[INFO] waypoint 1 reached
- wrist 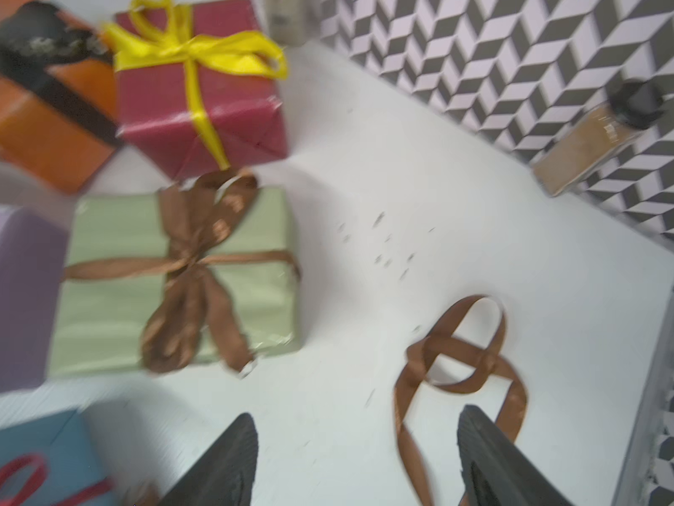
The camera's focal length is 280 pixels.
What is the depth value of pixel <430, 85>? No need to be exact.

About 16 in.

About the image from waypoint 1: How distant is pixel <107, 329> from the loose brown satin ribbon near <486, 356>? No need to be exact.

Somewhere around 14 in.

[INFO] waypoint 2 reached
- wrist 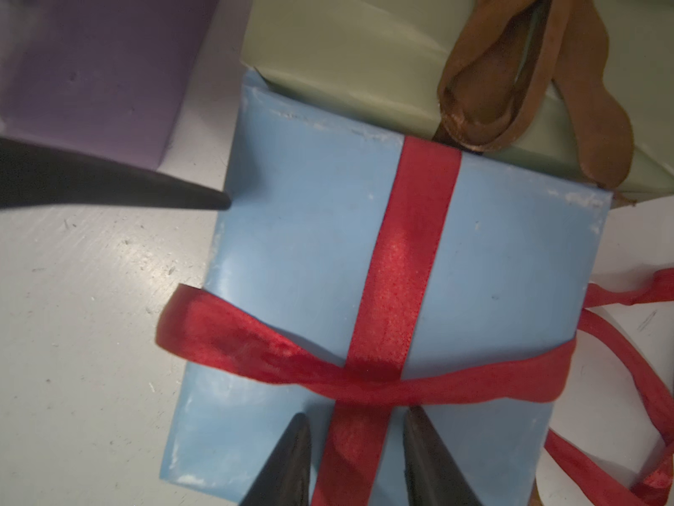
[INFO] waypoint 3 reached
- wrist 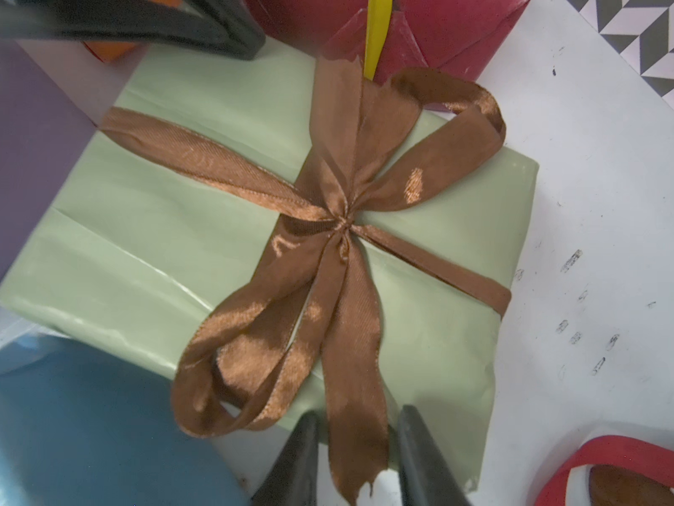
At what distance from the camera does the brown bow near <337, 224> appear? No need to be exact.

4 in or so.

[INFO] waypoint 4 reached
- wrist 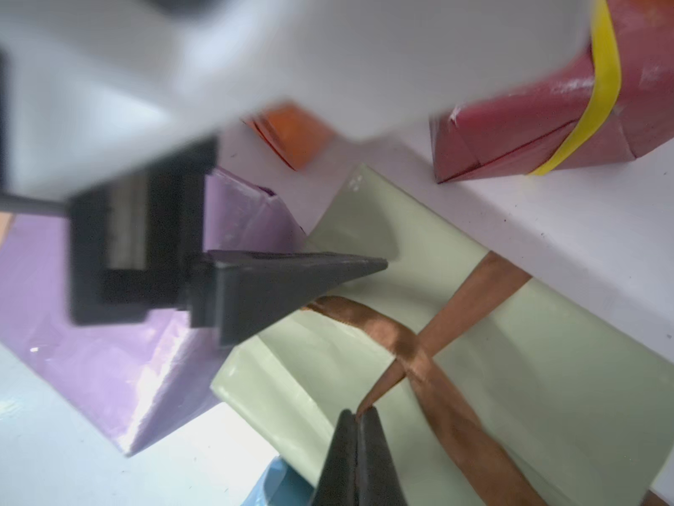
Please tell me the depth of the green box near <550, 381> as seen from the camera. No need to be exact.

Looks like 5 in.

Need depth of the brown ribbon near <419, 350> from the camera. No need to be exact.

The brown ribbon near <419, 350> sits about 5 in away.

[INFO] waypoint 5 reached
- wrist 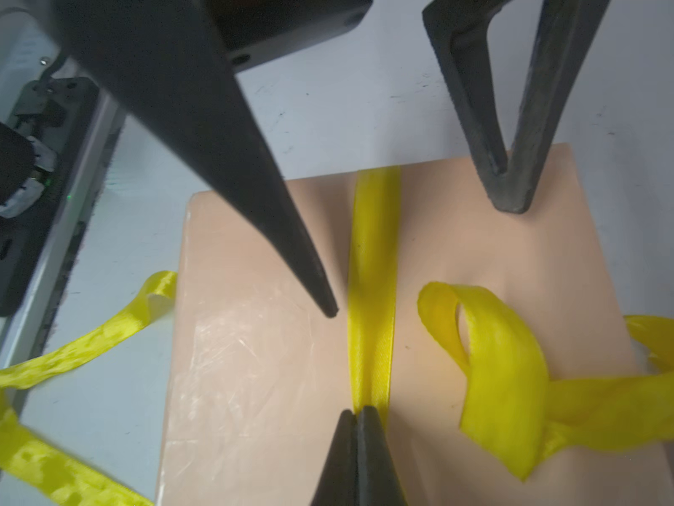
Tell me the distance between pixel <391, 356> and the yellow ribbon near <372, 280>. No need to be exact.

They're about 1 in apart.

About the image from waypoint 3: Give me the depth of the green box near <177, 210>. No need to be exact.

Approximately 4 in.

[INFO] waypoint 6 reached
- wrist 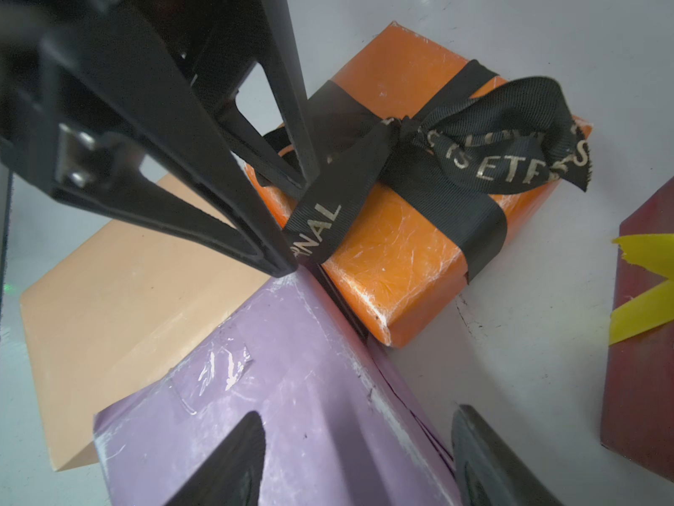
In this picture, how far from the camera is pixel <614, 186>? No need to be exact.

That's 8 in.

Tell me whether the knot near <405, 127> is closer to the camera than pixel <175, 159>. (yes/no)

No.

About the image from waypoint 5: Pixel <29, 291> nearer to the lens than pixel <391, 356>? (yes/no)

No.

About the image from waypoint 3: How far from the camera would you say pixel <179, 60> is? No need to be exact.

5 in from the camera.

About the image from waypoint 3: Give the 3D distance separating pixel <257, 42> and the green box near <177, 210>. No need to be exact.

About 3 in, straight-line.

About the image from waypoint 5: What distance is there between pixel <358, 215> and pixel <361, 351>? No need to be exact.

About 2 in.

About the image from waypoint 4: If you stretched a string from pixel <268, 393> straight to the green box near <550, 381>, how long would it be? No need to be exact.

~5 in

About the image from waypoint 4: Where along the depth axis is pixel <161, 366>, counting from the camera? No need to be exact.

The depth is 5 in.

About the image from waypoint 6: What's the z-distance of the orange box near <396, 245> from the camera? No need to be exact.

6 in.

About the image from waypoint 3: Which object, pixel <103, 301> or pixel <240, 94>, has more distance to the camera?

My answer is pixel <240, 94>.

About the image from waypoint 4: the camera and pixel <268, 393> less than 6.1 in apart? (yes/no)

Yes.

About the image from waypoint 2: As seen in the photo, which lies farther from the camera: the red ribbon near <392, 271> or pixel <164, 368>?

Pixel <164, 368> is the more distant one.

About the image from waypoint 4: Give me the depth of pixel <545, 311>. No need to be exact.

Somewhere near 5 in.

